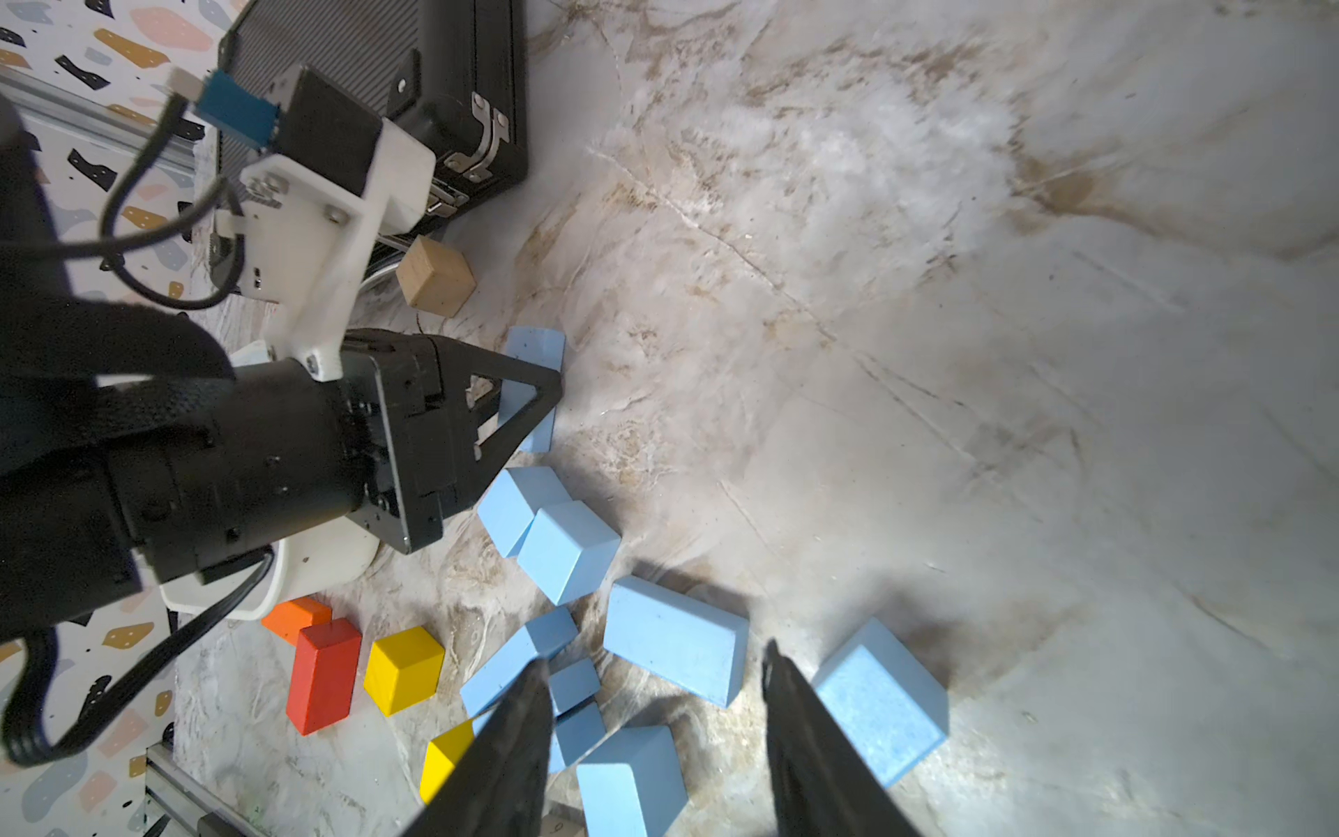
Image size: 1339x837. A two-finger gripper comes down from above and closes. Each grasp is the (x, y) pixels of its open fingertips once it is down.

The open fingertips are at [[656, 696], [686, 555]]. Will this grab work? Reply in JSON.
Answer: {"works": true}

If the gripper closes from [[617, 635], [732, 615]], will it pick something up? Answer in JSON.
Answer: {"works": false, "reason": "finger_hits_object"}

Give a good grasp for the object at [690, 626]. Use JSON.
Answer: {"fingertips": [[671, 693], [688, 566]]}

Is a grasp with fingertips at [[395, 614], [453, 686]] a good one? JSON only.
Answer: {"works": true}

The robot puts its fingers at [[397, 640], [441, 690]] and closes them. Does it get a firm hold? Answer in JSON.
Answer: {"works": true}

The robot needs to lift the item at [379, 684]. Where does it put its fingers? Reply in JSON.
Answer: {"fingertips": [[415, 716], [425, 615]]}

